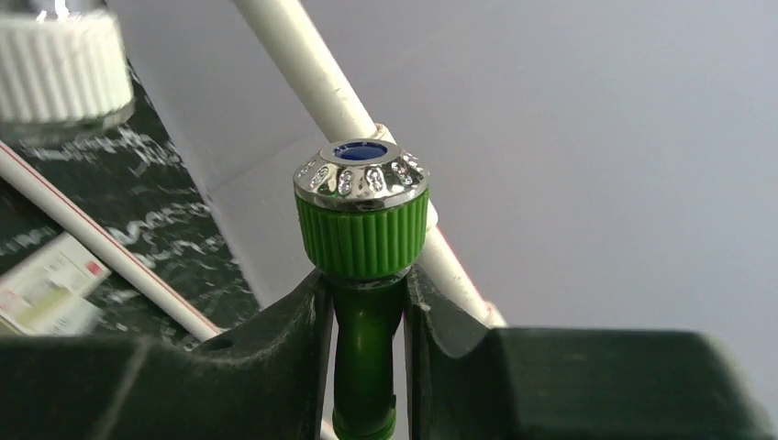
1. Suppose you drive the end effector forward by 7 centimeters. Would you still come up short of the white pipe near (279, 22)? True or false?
True.
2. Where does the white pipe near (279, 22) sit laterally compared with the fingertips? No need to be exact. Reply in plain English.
To be in line with the white pipe near (279, 22), the fingertips should slide 4 centimeters left.
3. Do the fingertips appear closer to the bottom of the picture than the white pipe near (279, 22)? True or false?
True.
